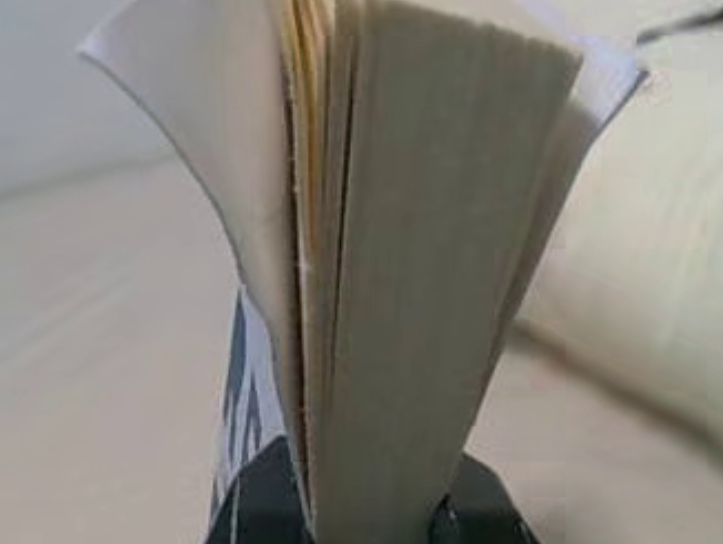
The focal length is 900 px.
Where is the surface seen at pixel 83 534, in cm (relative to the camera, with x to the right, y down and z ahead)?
(-13.3, 12.6, 41.6)

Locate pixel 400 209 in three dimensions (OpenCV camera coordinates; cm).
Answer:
(0.3, -0.5, 6.9)

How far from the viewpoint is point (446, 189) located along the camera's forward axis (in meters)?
0.069

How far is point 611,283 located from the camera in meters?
0.358

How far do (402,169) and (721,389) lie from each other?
11.20 inches

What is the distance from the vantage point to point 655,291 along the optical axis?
0.340m

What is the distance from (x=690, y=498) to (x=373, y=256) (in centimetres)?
29.9

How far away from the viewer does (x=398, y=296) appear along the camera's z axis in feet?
0.235

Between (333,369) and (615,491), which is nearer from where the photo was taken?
(333,369)

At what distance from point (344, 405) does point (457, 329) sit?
1.1 centimetres

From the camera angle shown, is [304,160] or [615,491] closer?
[304,160]

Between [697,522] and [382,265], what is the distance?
0.291m

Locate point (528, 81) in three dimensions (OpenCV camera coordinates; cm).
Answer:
(1.2, -1.4, 6.8)

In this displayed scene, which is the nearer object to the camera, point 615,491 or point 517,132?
point 517,132

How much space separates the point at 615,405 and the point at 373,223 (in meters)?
0.345

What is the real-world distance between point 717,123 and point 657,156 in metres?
0.024

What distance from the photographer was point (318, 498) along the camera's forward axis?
0.077 metres

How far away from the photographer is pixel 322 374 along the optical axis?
7.3 centimetres

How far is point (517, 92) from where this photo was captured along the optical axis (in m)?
0.068

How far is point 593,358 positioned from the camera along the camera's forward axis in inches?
15.42

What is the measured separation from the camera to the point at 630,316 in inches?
13.86
